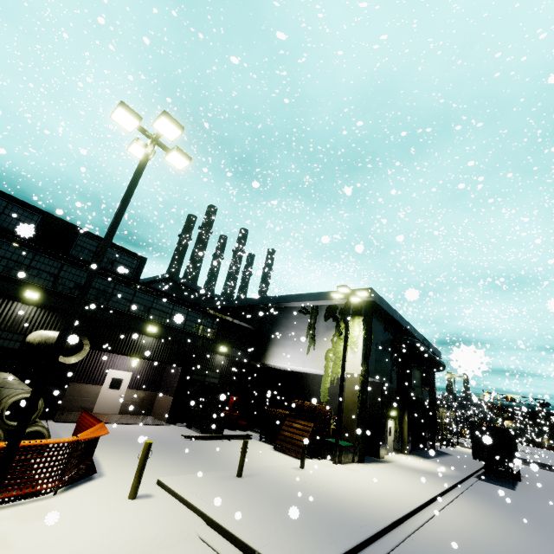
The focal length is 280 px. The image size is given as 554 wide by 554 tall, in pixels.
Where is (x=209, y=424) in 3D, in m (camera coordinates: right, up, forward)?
(-4.04, -8.77, 16.45)

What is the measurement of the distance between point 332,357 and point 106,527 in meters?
15.9

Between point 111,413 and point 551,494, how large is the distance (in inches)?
1197

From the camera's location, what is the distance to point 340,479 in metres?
12.2

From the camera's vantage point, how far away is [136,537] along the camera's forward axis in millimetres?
5730

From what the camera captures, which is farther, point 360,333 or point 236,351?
point 236,351

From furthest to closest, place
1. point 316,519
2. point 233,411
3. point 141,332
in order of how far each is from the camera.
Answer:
1. point 233,411
2. point 141,332
3. point 316,519

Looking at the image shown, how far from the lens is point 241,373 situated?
2256cm

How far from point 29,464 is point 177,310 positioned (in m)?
13.0

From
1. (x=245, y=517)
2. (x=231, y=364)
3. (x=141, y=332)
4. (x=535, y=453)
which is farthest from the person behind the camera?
(x=535, y=453)

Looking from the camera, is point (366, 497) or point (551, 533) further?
point (551, 533)

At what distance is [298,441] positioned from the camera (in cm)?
1639

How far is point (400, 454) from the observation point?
22797 mm

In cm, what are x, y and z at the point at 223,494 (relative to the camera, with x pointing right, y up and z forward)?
(-158, -647, 823)

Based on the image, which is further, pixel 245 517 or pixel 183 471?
pixel 183 471

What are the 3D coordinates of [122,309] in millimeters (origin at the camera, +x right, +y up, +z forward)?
(-9134, -1919, 16375)

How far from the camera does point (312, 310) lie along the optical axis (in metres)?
22.6

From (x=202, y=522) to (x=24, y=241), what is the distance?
47.1 ft

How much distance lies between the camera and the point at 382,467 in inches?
646

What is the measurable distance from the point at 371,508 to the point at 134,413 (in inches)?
597

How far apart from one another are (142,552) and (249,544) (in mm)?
2148

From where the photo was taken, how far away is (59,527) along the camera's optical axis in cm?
556

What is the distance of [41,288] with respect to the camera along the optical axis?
1355cm
